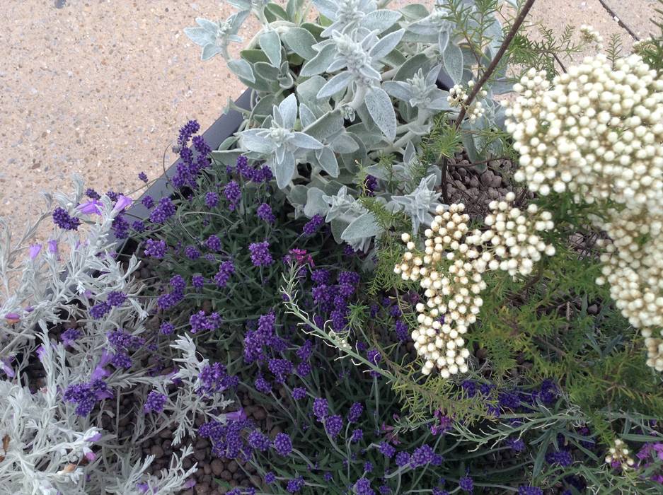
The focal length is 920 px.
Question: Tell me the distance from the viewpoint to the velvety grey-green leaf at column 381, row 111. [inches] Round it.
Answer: 48 inches.

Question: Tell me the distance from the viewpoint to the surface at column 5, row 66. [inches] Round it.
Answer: 71 inches.

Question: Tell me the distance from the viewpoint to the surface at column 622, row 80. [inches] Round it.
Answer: 37 inches.

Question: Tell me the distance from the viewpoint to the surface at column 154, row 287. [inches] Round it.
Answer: 56 inches.

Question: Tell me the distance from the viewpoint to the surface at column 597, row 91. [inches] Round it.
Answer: 36 inches.

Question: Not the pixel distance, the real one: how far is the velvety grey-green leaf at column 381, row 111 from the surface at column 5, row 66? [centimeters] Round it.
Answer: 94 centimeters.

